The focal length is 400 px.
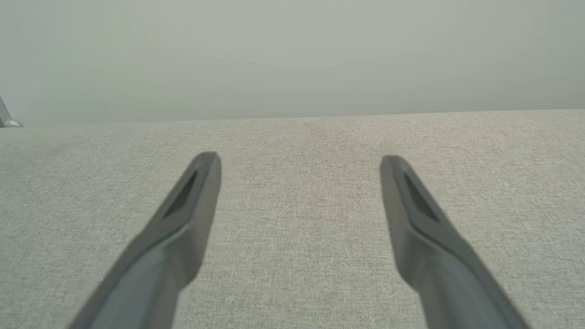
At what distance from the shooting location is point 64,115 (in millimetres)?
743

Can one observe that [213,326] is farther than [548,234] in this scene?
No

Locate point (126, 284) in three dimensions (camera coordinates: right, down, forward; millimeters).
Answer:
(-29, 21, 72)

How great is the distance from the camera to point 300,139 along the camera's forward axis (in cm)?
40.3

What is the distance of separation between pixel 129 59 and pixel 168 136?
12.08 inches

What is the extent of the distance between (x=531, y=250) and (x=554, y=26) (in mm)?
414

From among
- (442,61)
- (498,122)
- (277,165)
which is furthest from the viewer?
(442,61)

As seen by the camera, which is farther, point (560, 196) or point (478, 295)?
point (560, 196)

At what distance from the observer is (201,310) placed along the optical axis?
9.54 inches

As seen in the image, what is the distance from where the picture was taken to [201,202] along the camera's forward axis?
9.3cm

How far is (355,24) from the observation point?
563mm

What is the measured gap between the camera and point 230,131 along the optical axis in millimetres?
424

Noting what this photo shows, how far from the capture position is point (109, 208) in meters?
0.318

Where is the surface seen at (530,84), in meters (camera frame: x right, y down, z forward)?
(0.348, -0.117, 0.584)

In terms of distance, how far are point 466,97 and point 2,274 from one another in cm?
59.3

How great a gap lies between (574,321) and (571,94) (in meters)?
0.480

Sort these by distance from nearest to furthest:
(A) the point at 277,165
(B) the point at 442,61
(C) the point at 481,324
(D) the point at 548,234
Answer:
1. (C) the point at 481,324
2. (D) the point at 548,234
3. (A) the point at 277,165
4. (B) the point at 442,61

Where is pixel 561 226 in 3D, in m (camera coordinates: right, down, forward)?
(0.184, 0.042, 0.282)

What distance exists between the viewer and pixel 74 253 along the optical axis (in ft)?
0.924

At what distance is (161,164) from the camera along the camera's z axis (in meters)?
0.370

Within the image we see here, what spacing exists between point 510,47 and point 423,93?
13.3 centimetres

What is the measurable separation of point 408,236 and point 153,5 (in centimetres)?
61.1

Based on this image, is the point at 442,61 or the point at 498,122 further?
the point at 442,61
